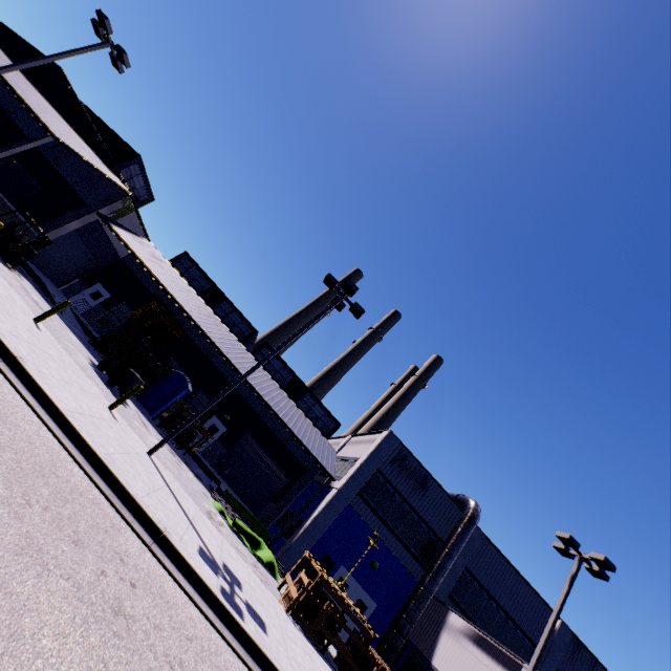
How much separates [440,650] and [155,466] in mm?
16728

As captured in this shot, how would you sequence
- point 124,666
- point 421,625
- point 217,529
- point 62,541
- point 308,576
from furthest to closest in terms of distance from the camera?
point 421,625
point 308,576
point 217,529
point 62,541
point 124,666

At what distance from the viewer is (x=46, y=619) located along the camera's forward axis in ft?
11.1

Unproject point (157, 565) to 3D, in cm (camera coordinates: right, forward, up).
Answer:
(-342, 645, -442)

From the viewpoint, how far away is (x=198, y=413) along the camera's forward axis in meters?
12.1

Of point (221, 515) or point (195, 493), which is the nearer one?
point (195, 493)

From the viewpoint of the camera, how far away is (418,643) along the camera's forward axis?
17.8 meters

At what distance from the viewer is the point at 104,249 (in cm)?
2609

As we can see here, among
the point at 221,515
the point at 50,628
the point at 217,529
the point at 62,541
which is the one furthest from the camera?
the point at 221,515

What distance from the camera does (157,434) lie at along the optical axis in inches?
687

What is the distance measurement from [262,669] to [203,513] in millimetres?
6982

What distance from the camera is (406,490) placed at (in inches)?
842

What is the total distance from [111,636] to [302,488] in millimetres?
23880

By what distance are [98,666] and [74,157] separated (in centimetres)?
3017

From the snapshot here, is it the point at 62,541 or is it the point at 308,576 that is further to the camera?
the point at 308,576

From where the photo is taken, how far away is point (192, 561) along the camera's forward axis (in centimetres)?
721

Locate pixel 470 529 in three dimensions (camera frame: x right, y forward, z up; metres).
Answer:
(8.22, 20.47, -11.87)

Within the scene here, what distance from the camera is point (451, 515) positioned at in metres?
21.7

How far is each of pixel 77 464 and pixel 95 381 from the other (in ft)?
28.6

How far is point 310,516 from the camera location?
1977cm

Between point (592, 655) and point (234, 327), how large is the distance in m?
35.2

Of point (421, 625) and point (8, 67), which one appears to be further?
point (421, 625)

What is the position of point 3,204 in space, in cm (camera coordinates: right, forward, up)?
(-1717, 1736, 675)
